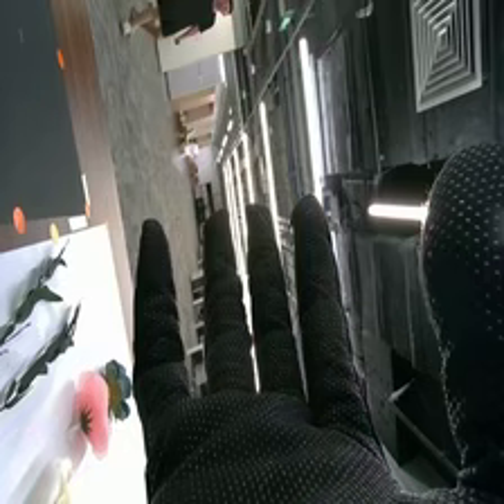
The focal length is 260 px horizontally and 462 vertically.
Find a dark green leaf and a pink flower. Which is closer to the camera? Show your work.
Dark green leaf: pixel (115, 390), depth ~ 30.1 cm
Pink flower: pixel (93, 415), depth ~ 25.4 cm
Depths: 25.4 < 30.1
Answer: pink flower
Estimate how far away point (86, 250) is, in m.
0.316
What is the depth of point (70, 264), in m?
0.280
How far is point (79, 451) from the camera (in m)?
0.246
